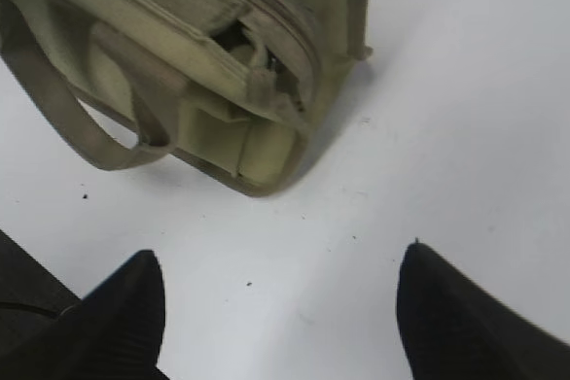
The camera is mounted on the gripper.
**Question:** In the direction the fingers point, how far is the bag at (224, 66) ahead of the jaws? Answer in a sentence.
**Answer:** To be level with the bag at (224, 66), the gripper must still advance 10.6 centimeters.

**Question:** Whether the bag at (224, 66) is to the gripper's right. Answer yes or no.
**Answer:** no

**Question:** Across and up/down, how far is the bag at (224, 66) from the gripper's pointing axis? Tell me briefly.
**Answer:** It's 2.2 centimeters left and 3.6 centimeters up.

